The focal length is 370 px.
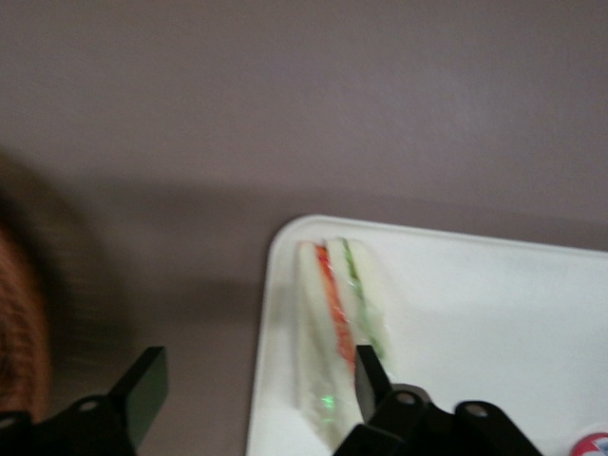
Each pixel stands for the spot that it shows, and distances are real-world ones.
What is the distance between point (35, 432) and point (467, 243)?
271 mm

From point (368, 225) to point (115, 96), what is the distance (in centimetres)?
19.9

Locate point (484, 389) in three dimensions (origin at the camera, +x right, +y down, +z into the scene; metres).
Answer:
(0.150, 0.132, 0.308)

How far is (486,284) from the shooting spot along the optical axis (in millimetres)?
288

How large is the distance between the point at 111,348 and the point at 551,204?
0.359 m

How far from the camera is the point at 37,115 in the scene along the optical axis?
9.93 inches

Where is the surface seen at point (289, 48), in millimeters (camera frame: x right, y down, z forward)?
(-12, -125, 249)

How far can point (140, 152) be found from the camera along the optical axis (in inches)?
10.25

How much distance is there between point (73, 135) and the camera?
256 millimetres

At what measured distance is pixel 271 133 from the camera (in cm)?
26.1

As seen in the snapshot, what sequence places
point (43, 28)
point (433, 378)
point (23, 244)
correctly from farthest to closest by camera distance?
point (433, 378) > point (23, 244) > point (43, 28)

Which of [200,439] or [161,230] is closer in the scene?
[161,230]

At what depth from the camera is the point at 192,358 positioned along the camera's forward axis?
0.972ft

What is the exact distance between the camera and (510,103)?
261 millimetres

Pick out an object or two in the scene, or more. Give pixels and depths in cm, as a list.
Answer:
- sandwich (337, 332): 28.2 cm

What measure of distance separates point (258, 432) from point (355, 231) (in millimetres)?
188

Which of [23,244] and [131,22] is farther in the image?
[23,244]

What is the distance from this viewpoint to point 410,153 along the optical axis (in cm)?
26.7
